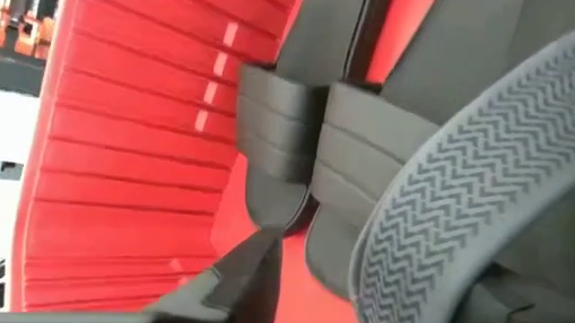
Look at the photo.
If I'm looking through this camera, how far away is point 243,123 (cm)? Roughly 33.4 centimeters.
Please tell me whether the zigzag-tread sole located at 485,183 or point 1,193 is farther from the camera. Point 1,193 is further away.
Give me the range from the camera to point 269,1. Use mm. Point 269,1 sits about 387 millimeters away.
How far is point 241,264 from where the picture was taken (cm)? Its depth is about 7.4 centimeters.
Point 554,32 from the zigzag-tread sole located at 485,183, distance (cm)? It's about 15.5 centimeters.
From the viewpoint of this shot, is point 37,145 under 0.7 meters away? yes
